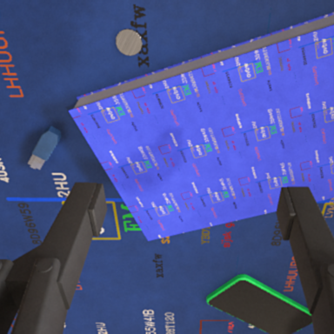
How far must the jaws travel forward to reach the level of the phone?
Options: 153 cm | 72 cm | 16 cm | 34 cm
Answer:
16 cm
Within 3.8 cm, is the end effector aimed at the coin?
Options: No | Yes
Answer:
No
In the direction the gripper is pointing, how far off is the coin?
Options: 9 cm | 16 cm | 3 cm | 5 cm
Answer:
16 cm
What is the remaining forward travel for the fingers to reach the book?
Options: 14 cm | 30 cm
Answer:
14 cm
Which way should I jog the tool to line it up with the book, left or right?
Options: left | right
Answer:
right
